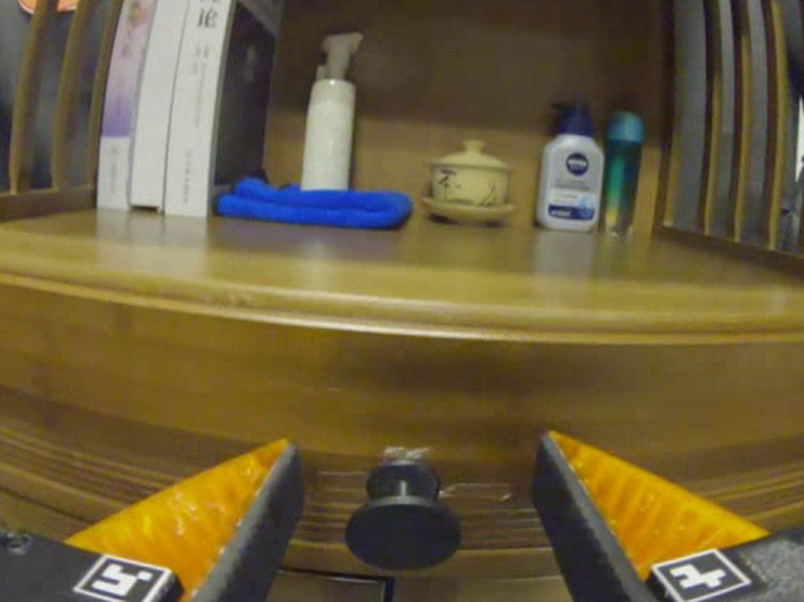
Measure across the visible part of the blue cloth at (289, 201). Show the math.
Physical size ≈ 14.2 cm
Edges: (222, 195), (410, 214)
Size in the image = √((410 − 222)² + (214 − 195)²) = 189 px
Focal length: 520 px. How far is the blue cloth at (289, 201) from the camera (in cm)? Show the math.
Depth = focal length × physical size / size in the image = 520 × 14.2 / 189 = 39.1 cm
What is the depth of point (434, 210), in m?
0.461
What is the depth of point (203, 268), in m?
0.199
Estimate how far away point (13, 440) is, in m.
0.168
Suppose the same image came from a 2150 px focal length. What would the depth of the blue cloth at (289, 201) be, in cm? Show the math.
Depth = focal length × physical size / size in the image = 2150 × 14.2 / 189 = 161.5 cm
